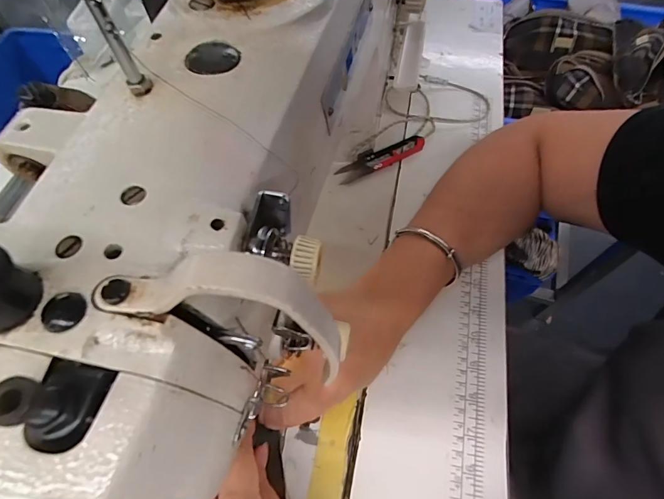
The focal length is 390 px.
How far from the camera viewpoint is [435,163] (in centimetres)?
42.0

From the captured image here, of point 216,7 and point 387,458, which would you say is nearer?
point 216,7

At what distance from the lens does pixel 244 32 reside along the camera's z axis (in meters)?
0.17

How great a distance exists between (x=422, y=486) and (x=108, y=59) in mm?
573

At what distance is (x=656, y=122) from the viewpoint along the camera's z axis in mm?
265

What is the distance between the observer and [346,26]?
0.679 ft

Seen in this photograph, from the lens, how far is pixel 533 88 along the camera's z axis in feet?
1.76

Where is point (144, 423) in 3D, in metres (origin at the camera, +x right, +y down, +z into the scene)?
(-0.048, 0.045, 0.102)

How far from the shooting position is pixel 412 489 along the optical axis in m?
0.28

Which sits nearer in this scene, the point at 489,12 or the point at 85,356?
the point at 85,356

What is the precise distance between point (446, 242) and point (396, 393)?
0.13 meters

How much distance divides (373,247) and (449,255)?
84 millimetres

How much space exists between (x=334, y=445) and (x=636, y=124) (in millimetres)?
323

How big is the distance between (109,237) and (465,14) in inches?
23.51

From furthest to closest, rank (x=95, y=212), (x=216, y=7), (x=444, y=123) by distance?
(x=444, y=123), (x=216, y=7), (x=95, y=212)

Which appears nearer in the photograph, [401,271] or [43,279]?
[43,279]

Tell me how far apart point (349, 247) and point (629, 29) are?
571mm

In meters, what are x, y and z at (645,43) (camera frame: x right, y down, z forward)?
(0.436, -0.286, 0.522)

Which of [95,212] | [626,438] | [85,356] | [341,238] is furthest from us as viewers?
[341,238]

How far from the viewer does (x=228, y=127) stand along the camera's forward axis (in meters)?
0.14

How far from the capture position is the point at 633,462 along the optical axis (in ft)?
0.82

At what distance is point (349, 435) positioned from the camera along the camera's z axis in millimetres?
294

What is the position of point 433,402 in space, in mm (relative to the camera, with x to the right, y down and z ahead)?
(81, 120, 302)
